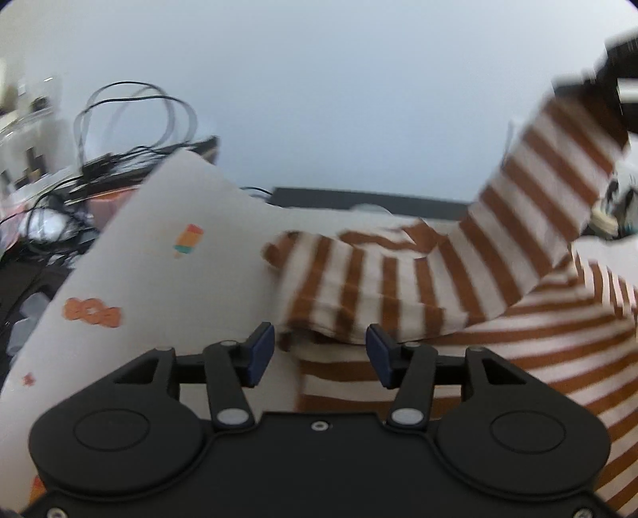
Q1. Measure how much further back the spot at column 243, row 210 is relative to the spot at column 554, row 384.
A1. 20.5 cm

Q2. how far away is the white wall at column 319, row 99 from the camera in this shot
A2. 41.7 cm

